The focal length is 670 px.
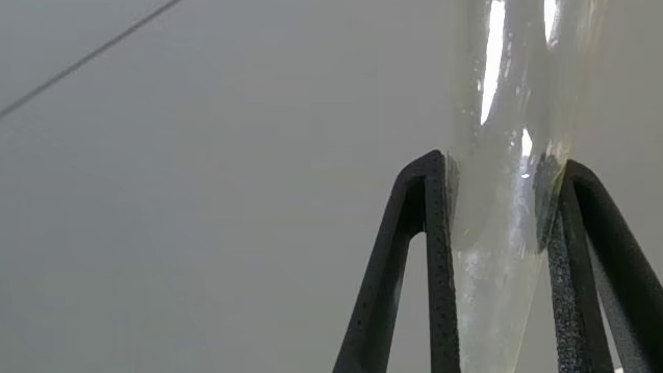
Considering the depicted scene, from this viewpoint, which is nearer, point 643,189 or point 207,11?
point 643,189

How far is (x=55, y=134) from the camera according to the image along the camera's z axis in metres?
0.630

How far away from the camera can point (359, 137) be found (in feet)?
1.543

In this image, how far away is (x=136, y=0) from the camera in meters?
0.613

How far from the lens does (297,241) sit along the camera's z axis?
48.0 centimetres

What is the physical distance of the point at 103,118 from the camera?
60.3cm

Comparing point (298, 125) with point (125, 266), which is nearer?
point (298, 125)

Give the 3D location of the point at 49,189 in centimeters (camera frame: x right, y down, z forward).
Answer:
(-23.8, 0.3, 62.1)

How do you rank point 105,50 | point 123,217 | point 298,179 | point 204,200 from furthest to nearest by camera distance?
1. point 105,50
2. point 123,217
3. point 204,200
4. point 298,179

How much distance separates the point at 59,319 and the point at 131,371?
9.0 cm

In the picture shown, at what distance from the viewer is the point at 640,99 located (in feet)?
1.231

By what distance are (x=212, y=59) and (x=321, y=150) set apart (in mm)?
131

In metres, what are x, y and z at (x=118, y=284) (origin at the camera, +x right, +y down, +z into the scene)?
(-0.164, 0.078, 0.557)

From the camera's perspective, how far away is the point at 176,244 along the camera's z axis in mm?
536

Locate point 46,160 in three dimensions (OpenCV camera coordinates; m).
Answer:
(-0.244, -0.022, 0.629)

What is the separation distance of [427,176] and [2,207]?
1.986 ft

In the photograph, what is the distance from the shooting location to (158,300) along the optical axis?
53.3cm

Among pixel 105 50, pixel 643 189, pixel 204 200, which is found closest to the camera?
pixel 643 189

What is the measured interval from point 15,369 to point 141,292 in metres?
0.145

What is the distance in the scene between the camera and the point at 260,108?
519mm

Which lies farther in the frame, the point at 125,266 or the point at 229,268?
the point at 125,266

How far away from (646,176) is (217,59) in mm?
339

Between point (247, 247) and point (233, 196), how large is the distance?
4.1cm
